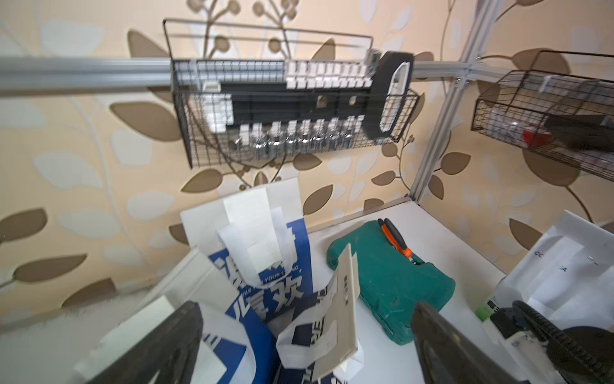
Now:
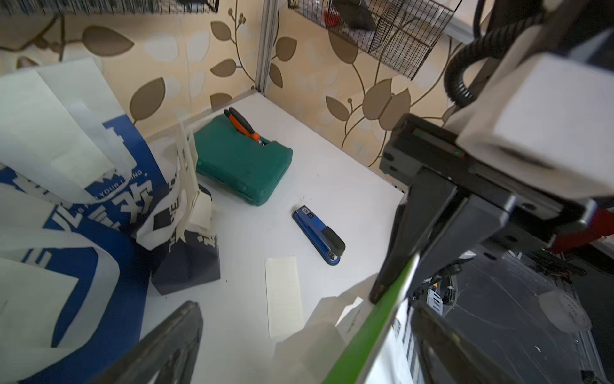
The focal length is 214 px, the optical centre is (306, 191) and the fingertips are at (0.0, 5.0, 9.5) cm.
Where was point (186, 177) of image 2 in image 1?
[343, 310]
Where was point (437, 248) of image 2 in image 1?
out of view
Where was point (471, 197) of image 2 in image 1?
out of view
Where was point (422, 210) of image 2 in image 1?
out of view
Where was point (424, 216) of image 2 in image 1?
out of view
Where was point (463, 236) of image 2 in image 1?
out of view
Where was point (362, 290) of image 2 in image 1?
out of view
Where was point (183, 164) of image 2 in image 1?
[342, 293]
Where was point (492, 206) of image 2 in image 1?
out of view
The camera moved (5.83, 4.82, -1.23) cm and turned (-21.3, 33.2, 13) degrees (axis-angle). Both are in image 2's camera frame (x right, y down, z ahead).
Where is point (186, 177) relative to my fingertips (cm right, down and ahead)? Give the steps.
In image 1: (343, 310)
Lens distortion: small, but non-square pixels can throw off triangulation
Estimated depth: about 26.5 cm
Right of the camera = (x - centre x) * depth / focal length = (186 - 306) * 26.5 / 214 = -14.9 cm
Down from the camera = (y - centre y) * depth / focal length = (177 - 191) * 26.5 / 214 = -1.7 cm
Offset = (right, down, depth) - fingertips = (-14.9, -1.7, 26.5) - (0.0, 5.0, 9.5) = (-14.9, -6.7, 17.0) cm
Between the fingers? no
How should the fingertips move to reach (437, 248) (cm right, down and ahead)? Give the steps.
In image 1: out of view, so can't triangulate
Estimated depth: about 13.0 cm
Right of the camera: about 8.0 cm
Down from the camera: about 3.3 cm
Offset = (right, down, depth) - fingertips = (8.0, 3.3, 13.0) - (0.0, 5.0, 9.5) = (8.0, -1.7, 3.5) cm
Between the fingers? no
